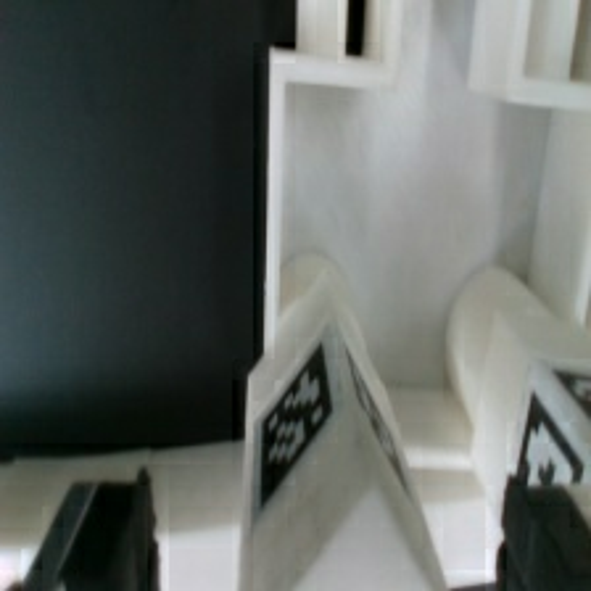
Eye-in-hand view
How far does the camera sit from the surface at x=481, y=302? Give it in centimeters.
Maybe 14.3cm.

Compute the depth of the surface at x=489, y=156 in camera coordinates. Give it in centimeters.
14.6cm, roughly.

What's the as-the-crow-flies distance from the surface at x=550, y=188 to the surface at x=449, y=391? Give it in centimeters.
Just about 5.3cm.

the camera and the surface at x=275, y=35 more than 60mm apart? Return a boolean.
true

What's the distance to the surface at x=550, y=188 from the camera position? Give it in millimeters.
Approximately 145mm.

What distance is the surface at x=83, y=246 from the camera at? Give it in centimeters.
Roughly 14.5cm from the viewpoint.

